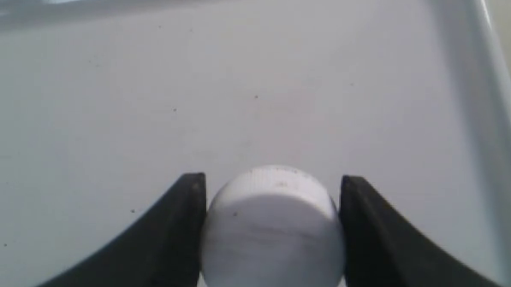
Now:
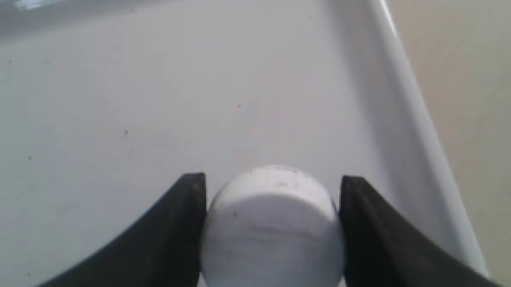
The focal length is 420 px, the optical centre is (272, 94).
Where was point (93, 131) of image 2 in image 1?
[227, 94]
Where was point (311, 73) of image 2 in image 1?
[414, 63]
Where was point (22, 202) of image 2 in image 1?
[166, 145]
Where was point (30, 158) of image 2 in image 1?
[174, 110]
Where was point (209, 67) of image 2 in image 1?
[326, 50]
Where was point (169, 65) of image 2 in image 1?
[292, 44]
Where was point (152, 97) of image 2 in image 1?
[277, 70]
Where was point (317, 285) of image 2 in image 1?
on the gripper
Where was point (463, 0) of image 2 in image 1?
out of view
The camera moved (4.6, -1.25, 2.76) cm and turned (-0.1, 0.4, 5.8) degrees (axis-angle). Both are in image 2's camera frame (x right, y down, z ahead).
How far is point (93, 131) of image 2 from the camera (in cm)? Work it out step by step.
In image 1: (227, 94)
Lens distortion: small
Without the rotation = (227, 94) rotated by (0.1, -0.4, -5.8) degrees = (224, 98)
Parallax in x = 224 − 93 = 131 px
Pixels from centre = 224 − 272 = -48 px
Depth = (focal length × move right − pixels from centre × move ahead) ÷ parallax = (420 × 4.6 − (-48) × 2.76) ÷ 131 = (1932 − (-132.48)) ÷ 131 = 2064.48 ÷ 131 = 15.8 cm
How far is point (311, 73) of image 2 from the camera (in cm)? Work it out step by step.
In image 1: (414, 63)
Lens distortion: small
Without the rotation = (414, 63) rotated by (0.1, -0.4, -5.8) degrees = (407, 48)
Parallax in x = 407 − 311 = 96 px
Pixels from centre = 407 − 272 = 135 px
Depth = (focal length × move right − pixels from centre × move ahead) ÷ parallax = (420 × 4.6 − 135 × 2.76) ÷ 96 = (1932 − 372.6) ÷ 96 = 1559.4 ÷ 96 = 16.2 cm
